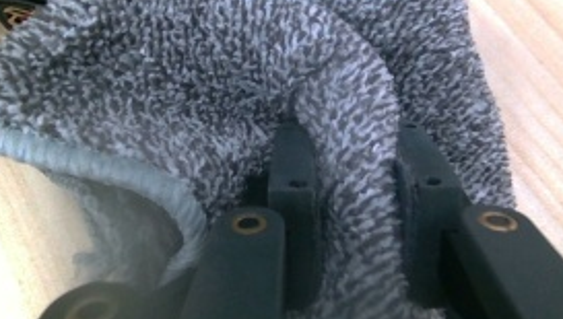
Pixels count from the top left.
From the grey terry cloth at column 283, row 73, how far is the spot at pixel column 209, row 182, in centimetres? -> roughly 2.3 centimetres
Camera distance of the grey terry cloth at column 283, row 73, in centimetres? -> The camera is 8.1 centimetres from the grey terry cloth at column 283, row 73.
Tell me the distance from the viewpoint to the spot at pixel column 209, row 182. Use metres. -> About 0.079 metres.
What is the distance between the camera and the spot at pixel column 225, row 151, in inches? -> Maybe 3.2 inches.
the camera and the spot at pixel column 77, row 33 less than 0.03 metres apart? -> No.
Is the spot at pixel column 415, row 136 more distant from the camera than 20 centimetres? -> No.
